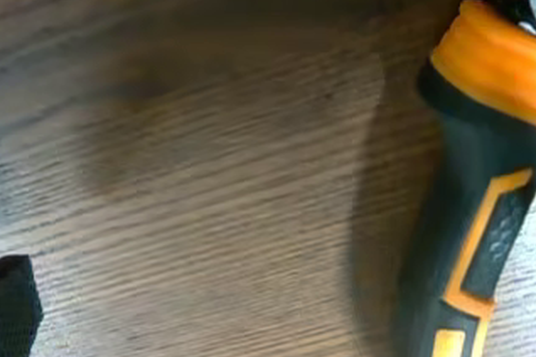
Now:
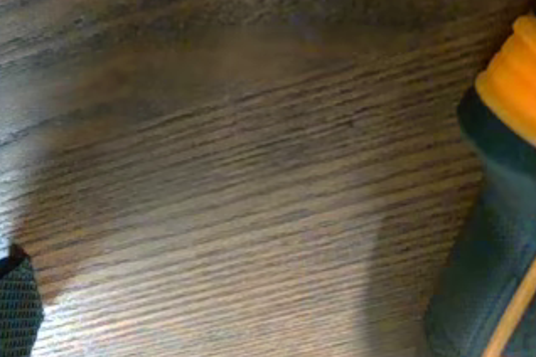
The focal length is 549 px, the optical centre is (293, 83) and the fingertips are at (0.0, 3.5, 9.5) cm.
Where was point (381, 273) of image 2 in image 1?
[361, 232]
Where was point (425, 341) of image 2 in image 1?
[399, 290]
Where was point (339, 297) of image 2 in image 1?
[325, 255]
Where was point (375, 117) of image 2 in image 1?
[350, 89]
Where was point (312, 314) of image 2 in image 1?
[302, 271]
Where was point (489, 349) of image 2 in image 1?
[450, 283]
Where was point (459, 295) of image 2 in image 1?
[425, 243]
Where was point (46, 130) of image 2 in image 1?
[73, 107]
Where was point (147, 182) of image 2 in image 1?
[157, 152]
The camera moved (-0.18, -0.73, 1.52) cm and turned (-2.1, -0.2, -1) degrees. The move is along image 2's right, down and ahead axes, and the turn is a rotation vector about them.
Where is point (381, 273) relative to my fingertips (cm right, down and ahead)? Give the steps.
Same point in image 1: (361, 232)
Lens distortion: small
Corrected for the turn = (361, 232) rotated by (2.1, 0.2, 1) degrees = (360, 212)
Disparity in y = 212 - 273 = -61 px
Pixels from centre = 212 - 83 = 129 px
Depth = (focal length * move down - pixels from centre * move ahead) / disparity = (549 * (-0.73) - 129 * 1.52) / (-61) = (-400.77 - 196.08) / (-61) = -596.85 / (-61) = 9.8 cm
Right of the camera = (x - centre x) * depth / focal length = (381 - 293) * 9.8 / 549 = 1.6 cm
Down from the camera = (y - centre y) * depth / focal length = (273 - 83) * 9.8 / 549 = 3.4 cm
Offset = (right, down, depth) - fingertips = (1.6, 3.4, 9.8) - (0.0, 3.5, 9.5) = (1.6, -0.1, 0.3) cm
Between the fingers? yes
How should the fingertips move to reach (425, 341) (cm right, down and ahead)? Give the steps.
Same point in image 1: (399, 290)
Lens distortion: small
Corrected for the turn = (399, 290) rotated by (2.1, 0.2, 1) degrees = (396, 269)
Disparity in y = 269 - 341 = -72 px
Pixels from centre = 269 - 83 = 186 px
Depth = (focal length * move down - pixels from centre * move ahead) / disparity = (549 * (-0.73) - 186 * 1.52) / (-72) = (-400.77 - 282.72) / (-72) = -683.49 / (-72) = 9.5 cm
Right of the camera = (x - centre x) * depth / focal length = (425 - 293) * 9.5 / 549 = 2.3 cm
Down from the camera = (y - centre y) * depth / focal length = (341 - 83) * 9.5 / 549 = 4.5 cm
Offset = (right, down, depth) - fingertips = (2.3, 4.5, 9.5) - (0.0, 3.5, 9.5) = (2.3, 1.0, 0.0) cm
Between the fingers? maybe
